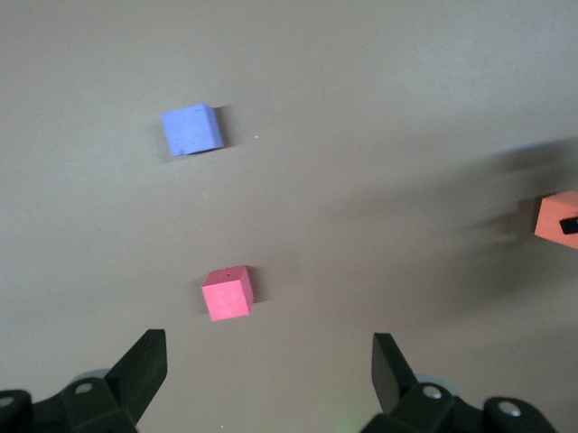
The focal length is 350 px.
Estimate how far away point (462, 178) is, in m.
0.54
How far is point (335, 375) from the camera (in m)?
0.62
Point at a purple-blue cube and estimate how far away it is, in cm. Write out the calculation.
Pixel: (191, 129)
Endpoints: (166, 137), (217, 124)
Size in the image = sqrt((217 - 166)^2 + (137 - 124)^2) = 53 px
Physical size: about 7.3 cm
Depth = focal length * physical size / size in the image = 350 * 7.3 / 53 = 48.2 cm
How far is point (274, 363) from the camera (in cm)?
61.8
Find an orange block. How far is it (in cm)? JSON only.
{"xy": [552, 220], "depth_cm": 50.6}
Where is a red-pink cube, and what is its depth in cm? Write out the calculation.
Pixel: (226, 293)
Endpoints: (224, 269), (232, 317)
Size in the image = sqrt((232 - 224)^2 + (317 - 269)^2) = 49 px
Physical size: about 7.6 cm
Depth = focal length * physical size / size in the image = 350 * 7.6 / 49 = 54.3 cm
